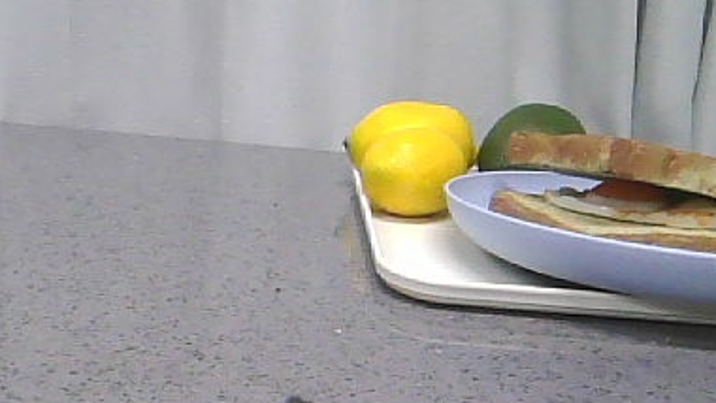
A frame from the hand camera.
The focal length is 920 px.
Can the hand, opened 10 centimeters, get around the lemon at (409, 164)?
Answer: yes
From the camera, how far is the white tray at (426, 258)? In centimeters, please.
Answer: 52.2 centimeters
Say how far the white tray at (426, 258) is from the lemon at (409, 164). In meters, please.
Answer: 0.077 meters
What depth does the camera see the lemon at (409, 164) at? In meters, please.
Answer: 0.568 meters
